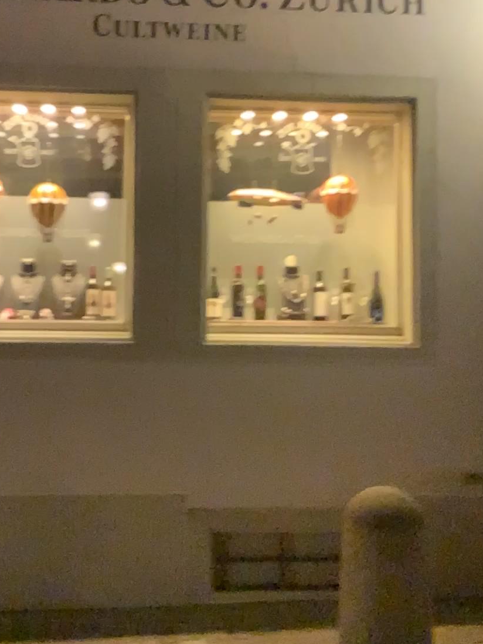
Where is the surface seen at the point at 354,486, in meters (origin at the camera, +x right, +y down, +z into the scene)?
(0.55, 0.81, 4.76)

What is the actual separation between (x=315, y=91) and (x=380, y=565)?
2304 millimetres

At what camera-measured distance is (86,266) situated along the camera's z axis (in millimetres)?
4811

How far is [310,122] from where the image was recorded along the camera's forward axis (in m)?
4.77

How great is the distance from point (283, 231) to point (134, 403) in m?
1.15

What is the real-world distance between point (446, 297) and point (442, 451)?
0.77 meters

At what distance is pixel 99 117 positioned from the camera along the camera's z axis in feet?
15.5

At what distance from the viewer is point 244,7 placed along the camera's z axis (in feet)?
15.3

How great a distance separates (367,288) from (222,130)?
111 centimetres

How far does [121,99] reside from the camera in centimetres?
465

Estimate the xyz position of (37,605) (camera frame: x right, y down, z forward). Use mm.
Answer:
(-964, 1339, 4495)

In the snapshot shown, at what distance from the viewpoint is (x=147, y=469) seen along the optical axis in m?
4.61

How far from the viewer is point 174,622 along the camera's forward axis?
4.33 meters

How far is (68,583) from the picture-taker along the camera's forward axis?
4.57m

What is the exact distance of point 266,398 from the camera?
4708 millimetres

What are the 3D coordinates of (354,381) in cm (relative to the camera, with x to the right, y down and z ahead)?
(56, 29, 479)
